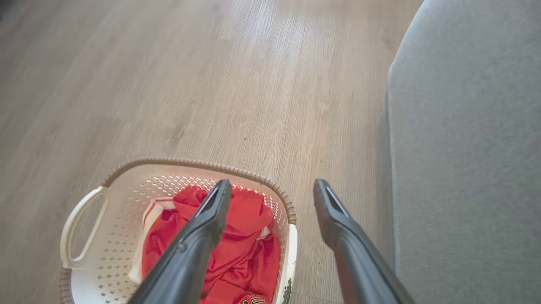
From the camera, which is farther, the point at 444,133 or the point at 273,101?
the point at 273,101

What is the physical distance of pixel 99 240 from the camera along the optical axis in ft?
1.007

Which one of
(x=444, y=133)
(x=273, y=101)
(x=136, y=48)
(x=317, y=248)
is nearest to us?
(x=444, y=133)

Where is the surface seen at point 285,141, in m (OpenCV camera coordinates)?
(0.034, -0.022, 0.468)

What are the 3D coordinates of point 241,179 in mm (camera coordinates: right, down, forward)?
(-41, 42, 303)

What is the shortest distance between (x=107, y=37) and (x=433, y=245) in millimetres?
1035

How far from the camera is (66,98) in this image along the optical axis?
0.619 meters

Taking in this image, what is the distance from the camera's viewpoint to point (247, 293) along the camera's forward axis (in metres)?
0.314

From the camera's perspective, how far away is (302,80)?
0.540 meters

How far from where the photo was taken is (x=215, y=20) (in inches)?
27.08

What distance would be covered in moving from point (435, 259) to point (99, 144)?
68.7cm

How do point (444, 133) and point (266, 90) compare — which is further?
point (266, 90)

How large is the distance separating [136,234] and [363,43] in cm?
70.2

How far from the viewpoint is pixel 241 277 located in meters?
0.318

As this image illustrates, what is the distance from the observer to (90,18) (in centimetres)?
79.7

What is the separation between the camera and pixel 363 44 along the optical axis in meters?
0.575

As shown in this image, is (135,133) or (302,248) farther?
(135,133)

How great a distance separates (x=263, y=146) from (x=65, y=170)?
1.626ft

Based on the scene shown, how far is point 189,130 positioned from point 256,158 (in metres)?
0.187

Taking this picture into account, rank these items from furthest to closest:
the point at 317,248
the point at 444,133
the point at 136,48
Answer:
the point at 136,48, the point at 317,248, the point at 444,133

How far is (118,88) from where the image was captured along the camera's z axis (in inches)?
23.93

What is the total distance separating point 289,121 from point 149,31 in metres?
0.616

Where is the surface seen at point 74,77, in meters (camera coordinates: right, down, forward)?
(-0.638, -0.240, 0.656)
